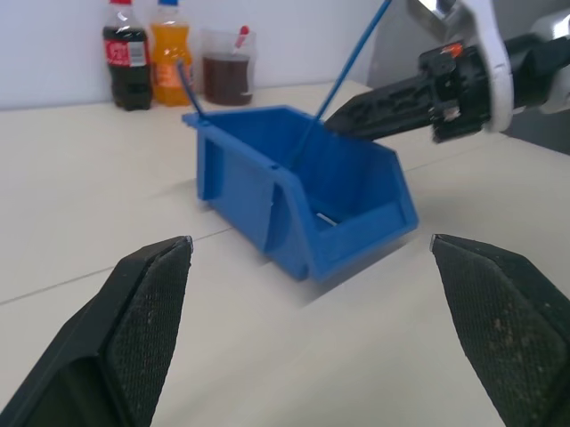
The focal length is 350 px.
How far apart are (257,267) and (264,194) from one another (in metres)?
0.06

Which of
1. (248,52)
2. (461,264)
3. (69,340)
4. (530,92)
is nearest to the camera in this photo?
(69,340)

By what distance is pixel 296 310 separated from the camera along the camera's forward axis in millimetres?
251

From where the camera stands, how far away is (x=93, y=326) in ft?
0.20

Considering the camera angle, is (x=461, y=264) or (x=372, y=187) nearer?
(x=461, y=264)

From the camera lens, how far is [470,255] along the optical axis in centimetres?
8.2

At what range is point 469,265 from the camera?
0.271 ft

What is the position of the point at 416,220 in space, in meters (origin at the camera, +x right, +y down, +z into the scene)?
(0.106, 0.004, 0.284)

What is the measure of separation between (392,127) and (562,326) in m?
0.22

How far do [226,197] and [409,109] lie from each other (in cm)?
15.9

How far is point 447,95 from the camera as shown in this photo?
0.763 ft

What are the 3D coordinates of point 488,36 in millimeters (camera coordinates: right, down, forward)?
(130, -114, 221)

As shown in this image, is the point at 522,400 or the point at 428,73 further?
the point at 428,73

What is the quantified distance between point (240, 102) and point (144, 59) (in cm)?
18.2

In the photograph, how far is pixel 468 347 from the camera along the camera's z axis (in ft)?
0.27

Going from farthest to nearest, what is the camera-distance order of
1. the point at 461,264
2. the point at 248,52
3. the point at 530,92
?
the point at 248,52, the point at 530,92, the point at 461,264

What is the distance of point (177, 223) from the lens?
0.32 metres

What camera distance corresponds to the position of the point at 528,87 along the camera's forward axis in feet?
0.75

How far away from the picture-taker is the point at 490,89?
0.23 metres

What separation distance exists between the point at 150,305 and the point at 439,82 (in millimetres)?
230

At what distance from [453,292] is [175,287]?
0.07 m

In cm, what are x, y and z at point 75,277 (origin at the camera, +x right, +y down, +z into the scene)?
(-15.5, 4.6, 25.7)

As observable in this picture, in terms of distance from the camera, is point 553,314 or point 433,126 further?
point 433,126
